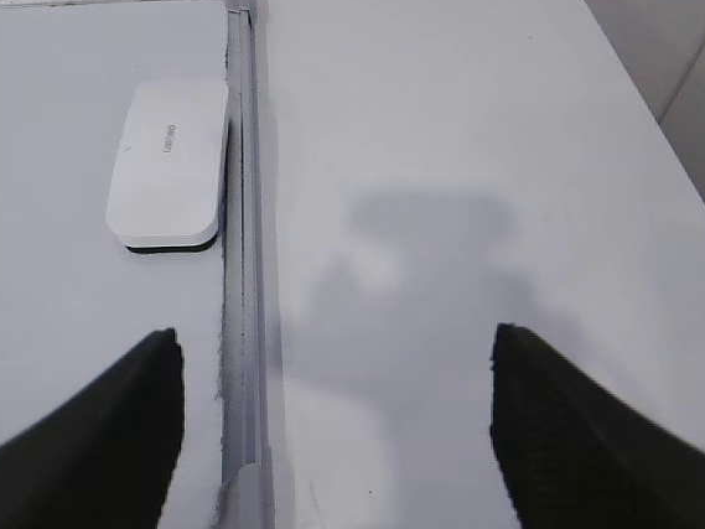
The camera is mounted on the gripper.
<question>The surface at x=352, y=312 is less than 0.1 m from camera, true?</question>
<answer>no</answer>
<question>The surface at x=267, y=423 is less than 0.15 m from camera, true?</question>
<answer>no</answer>
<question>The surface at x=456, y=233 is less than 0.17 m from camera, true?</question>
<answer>no</answer>
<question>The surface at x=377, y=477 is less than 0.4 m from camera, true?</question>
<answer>yes</answer>
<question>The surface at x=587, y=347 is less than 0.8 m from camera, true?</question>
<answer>yes</answer>
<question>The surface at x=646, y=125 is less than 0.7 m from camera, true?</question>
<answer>yes</answer>
